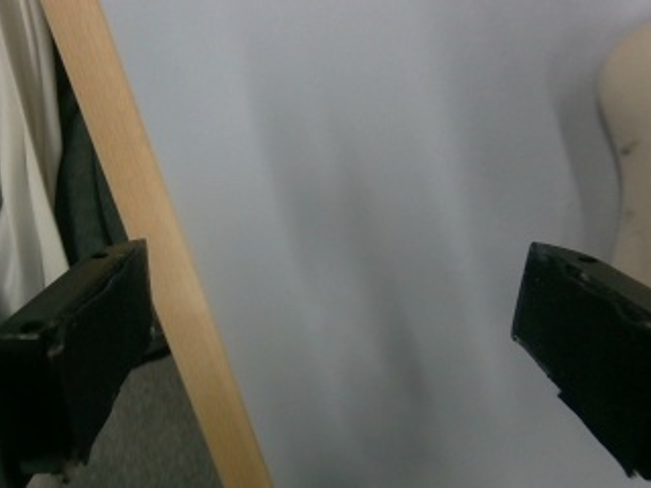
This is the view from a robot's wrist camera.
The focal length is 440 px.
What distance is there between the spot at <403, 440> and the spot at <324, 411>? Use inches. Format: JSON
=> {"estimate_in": 1.3}
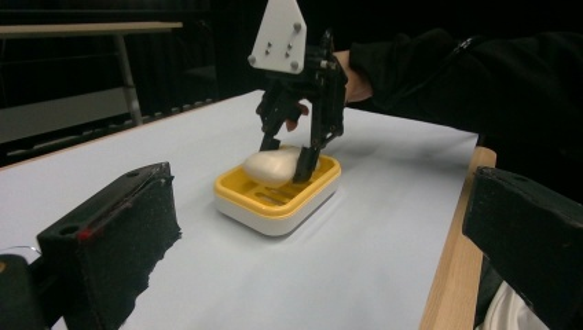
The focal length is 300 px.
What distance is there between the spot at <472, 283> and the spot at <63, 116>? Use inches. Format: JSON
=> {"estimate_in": 77.4}
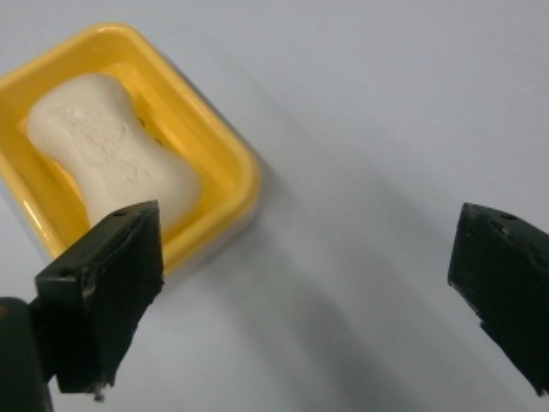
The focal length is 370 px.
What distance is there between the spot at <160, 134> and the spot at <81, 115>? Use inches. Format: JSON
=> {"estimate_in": 1.7}
